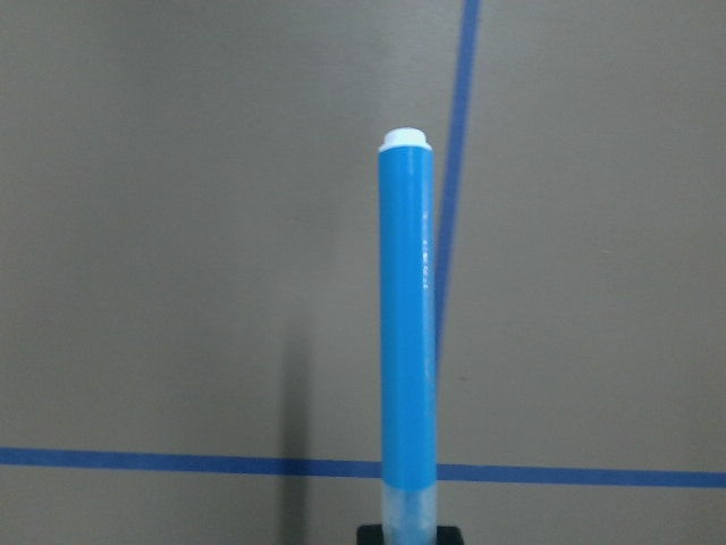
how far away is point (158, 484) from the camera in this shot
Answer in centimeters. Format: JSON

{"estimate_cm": 31.0}

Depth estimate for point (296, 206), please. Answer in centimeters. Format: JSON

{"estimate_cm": 31.1}

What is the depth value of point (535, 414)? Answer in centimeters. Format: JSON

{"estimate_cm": 33.9}

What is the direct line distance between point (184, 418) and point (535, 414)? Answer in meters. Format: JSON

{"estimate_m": 0.220}

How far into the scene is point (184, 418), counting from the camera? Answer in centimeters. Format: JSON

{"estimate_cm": 30.9}

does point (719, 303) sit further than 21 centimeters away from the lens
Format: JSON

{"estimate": true}

